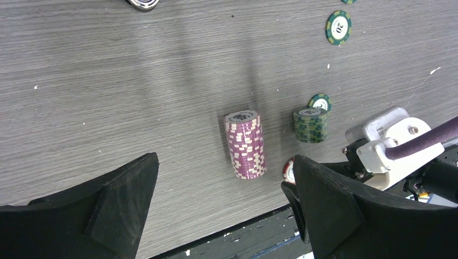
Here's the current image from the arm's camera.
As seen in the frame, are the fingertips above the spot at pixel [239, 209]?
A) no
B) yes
B

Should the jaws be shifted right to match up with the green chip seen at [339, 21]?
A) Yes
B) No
A

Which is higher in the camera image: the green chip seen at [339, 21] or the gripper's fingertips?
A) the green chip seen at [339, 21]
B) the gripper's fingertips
A

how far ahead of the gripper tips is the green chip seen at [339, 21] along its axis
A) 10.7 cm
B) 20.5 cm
B

